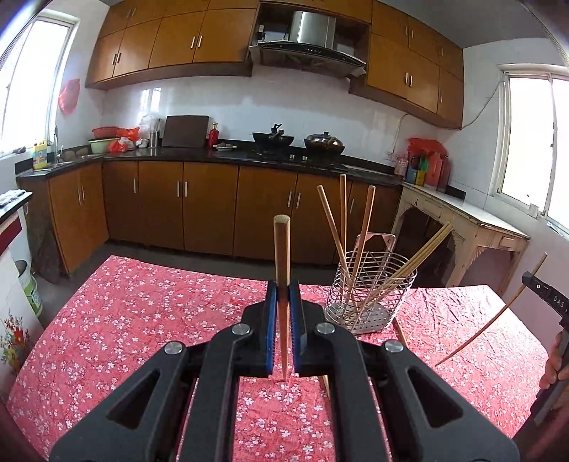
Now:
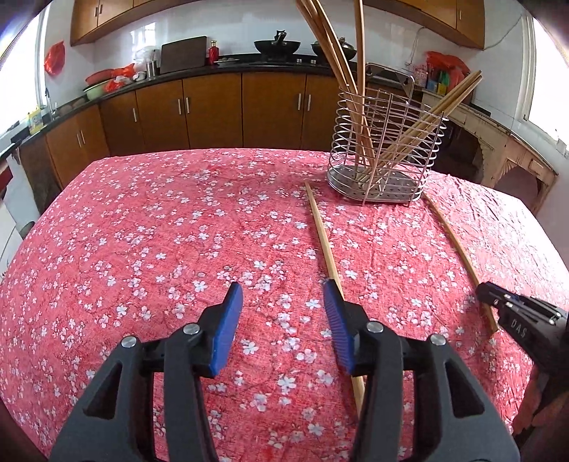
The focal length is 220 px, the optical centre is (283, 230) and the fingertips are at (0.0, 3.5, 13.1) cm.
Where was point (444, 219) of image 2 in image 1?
[406, 338]
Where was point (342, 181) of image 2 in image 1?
[334, 319]
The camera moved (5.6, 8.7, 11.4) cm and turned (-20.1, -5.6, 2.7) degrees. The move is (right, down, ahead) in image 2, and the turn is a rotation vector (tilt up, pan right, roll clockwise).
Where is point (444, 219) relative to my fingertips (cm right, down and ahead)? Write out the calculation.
Same point in image 1: (406, 338)
Lens distortion: too large to triangulate
Depth ≈ 24.9 cm
Right of the camera ≈ 22.6 cm
Down from the camera ≈ -1.6 cm
From the fingertips = (right, down, depth) − fingertips = (22.6, -1.6, 24.9) − (0.0, 3.5, 13.1) = (22.6, -5.1, 11.8) cm
If I closed now, would that point be between the fingertips? no
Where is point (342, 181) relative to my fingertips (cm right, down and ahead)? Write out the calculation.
Same point in image 1: (334, 319)
Lens distortion: too large to triangulate
Depth ≈ 27.8 cm
Right of the camera ≈ 7.7 cm
Down from the camera ≈ -6.6 cm
From the fingertips = (right, down, depth) − fingertips = (7.7, -6.6, 27.8) − (0.0, 3.5, 13.1) = (7.7, -10.1, 14.7) cm
If I closed now, would that point be between the fingertips? no
